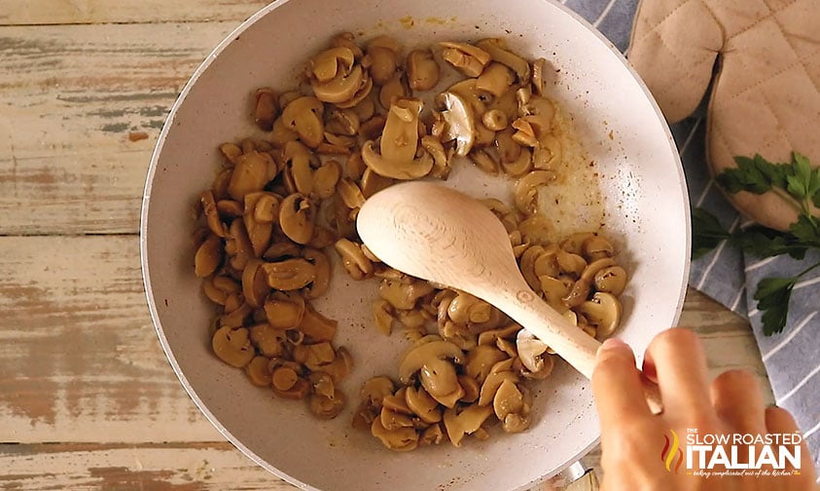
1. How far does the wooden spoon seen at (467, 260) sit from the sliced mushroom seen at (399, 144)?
Estimated: 10.7 centimeters.
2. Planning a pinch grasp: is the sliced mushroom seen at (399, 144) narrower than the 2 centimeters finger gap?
Nope.
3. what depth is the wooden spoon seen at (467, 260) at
It's about 57.9 centimeters away.
